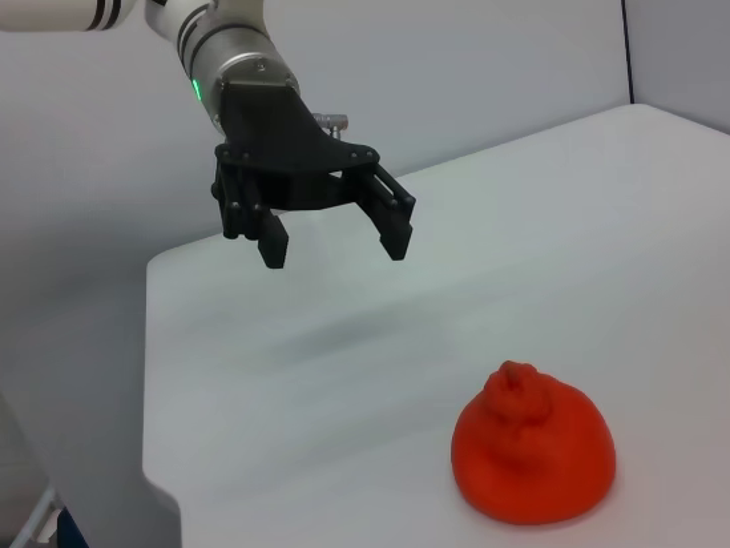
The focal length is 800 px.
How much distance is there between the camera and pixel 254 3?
1.763 feet

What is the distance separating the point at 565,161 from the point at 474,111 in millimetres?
128

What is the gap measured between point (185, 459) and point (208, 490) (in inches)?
1.62

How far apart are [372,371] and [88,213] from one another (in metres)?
0.422

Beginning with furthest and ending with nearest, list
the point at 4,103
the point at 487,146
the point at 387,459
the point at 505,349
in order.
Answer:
1. the point at 487,146
2. the point at 4,103
3. the point at 505,349
4. the point at 387,459

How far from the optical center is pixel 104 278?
887mm

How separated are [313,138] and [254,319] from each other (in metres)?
0.257

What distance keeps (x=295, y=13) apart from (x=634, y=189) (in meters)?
0.377

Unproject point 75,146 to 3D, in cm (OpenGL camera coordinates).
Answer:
(-29.1, 12.7, -82.1)

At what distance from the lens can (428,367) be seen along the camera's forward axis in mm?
571

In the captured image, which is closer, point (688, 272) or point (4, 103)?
point (688, 272)

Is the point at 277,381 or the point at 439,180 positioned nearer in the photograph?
the point at 277,381

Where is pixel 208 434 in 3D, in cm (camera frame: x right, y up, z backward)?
(-11.0, -11.2, -56.4)

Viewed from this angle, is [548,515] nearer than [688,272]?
Yes

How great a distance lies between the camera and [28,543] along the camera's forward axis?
4.876 ft

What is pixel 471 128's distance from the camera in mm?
918

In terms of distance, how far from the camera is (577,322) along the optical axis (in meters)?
0.575

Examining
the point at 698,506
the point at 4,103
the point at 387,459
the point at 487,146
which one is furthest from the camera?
the point at 487,146

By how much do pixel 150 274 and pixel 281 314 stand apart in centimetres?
21.1

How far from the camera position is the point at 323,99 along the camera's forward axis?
86.7 cm

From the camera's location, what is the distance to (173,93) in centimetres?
82.3

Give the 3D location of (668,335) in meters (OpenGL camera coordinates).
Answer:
(0.202, -0.041, -0.537)

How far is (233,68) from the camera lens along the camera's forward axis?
19.68 inches
